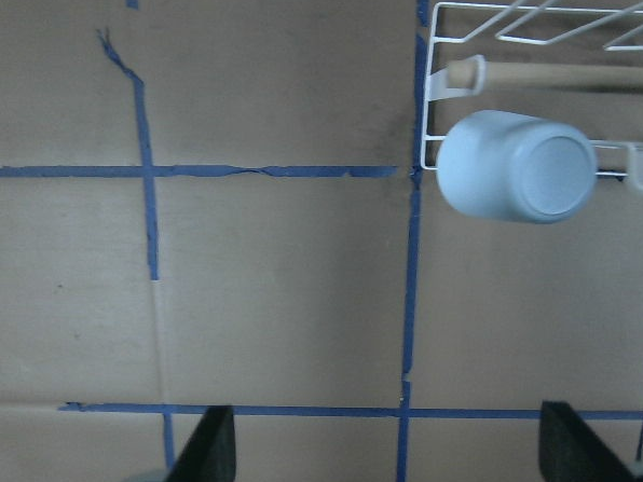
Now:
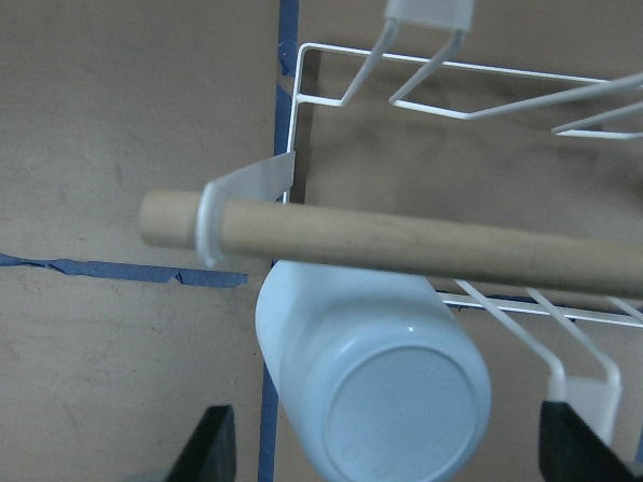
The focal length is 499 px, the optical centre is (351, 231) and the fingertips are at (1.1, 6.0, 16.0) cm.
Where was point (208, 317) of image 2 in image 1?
[370, 198]
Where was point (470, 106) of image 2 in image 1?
[546, 36]
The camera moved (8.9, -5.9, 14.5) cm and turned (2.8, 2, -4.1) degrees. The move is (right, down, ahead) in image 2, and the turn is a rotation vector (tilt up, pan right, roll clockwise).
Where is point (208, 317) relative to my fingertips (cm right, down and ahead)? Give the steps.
Same point in image 1: (370, 198)
Lens distortion: small
With the camera's turn undone = (370, 198) rotated by (-2.8, -2, 4.1) degrees = (354, 223)
Shift in x = 354 − 208 = 146 px
Pixels from centre = 354 − 351 = 3 px
Depth = (focal length × move right − pixels from centre × move ahead) / shift = (499 × 8.9 − 3 × 14.5) / 146 = (4441.1 − 43.5) / 146 = 4397.6 / 146 = 30.1 cm
Right of the camera = (x − centre x) × depth / focal length = (208 − 351) × 30.1 / 499 = -8.6 cm
Down from the camera = (y − centre y) × depth / focal length = (317 − 231) × 30.1 / 499 = 5.2 cm
Offset = (right, down, depth) − fingertips = (-8.6, 5.2, 30.1) − (1.1, 6.0, 16.0) = (-9.7, -0.8, 14.1) cm
Would the fingertips close on that exact spot? no
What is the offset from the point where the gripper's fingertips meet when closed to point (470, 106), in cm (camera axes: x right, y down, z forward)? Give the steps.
Same point in image 1: (546, 36)
Lens distortion: small
With the camera's turn undone = (546, 36) rotated by (-2.8, -2, 4.1) degrees = (535, 79)
Shift in x = 535 − 470 = 65 px
Pixels from centre = 535 − 351 = 184 px
Depth = (focal length × move right − pixels from centre × move ahead) / shift = (499 × 8.9 − 184 × 14.5) / 65 = (4441.1 − 2668) / 65 = 1773.1 / 65 = 27.3 cm
Right of the camera = (x − centre x) × depth / focal length = (470 − 351) × 27.3 / 499 = 6.5 cm
Down from the camera = (y − centre y) × depth / focal length = (106 − 231) × 27.3 / 499 = -6.8 cm
Offset = (right, down, depth) − fingertips = (6.5, -6.8, 27.3) − (1.1, 6.0, 16.0) = (5.4, -12.8, 11.3) cm
Would the fingertips close on that exact spot? no
